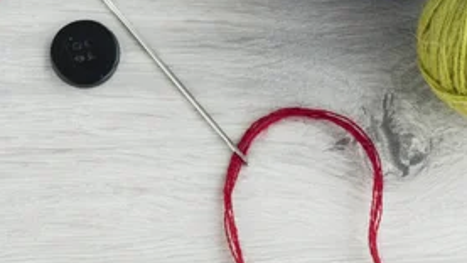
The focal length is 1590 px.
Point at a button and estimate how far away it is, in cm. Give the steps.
Pixel: (85, 54)
Edge pixels: (51, 56), (120, 51)
Span in pixels = √((120 − 51)² + (56 − 51)²) = 69 px
Real span ≈ 2.2 cm
Depth = focal length × real span / span in pixels = 1590 × 2.2 / 69 = 50.7 cm
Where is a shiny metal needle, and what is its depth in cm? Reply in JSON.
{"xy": [167, 71], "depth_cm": 50.4}
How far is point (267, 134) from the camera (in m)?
0.498
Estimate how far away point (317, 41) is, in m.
0.509
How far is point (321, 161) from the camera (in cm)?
49.6
